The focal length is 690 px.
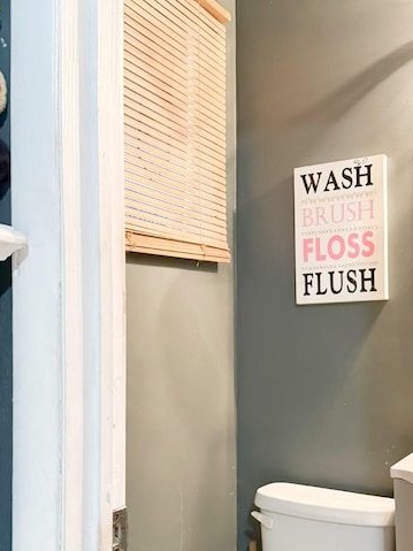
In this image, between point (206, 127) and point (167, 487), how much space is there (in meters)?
1.07

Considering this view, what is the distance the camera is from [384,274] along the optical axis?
199 centimetres

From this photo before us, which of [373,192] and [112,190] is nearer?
[112,190]

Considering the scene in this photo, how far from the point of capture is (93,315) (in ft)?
2.79

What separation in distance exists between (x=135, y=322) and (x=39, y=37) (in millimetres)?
1001

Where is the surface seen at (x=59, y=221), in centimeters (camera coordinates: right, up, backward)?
(-17, 6, -83)

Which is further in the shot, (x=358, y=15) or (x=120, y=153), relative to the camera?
(x=358, y=15)

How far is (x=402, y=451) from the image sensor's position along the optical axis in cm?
193

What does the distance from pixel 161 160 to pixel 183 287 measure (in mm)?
355

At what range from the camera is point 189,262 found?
6.61 feet

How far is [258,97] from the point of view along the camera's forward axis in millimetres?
2276

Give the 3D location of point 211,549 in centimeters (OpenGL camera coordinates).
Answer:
(1, -84, -204)

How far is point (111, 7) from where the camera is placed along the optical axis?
3.01 ft

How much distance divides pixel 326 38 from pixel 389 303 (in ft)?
2.75

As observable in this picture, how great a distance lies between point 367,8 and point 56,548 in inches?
72.7

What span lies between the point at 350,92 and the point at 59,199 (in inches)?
58.9

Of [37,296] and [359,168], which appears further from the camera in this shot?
[359,168]

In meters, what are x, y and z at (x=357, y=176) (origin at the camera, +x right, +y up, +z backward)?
(0.45, 0.29, -2.06)

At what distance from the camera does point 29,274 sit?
2.76 feet

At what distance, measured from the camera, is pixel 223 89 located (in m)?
2.23

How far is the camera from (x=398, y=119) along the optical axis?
2.03m
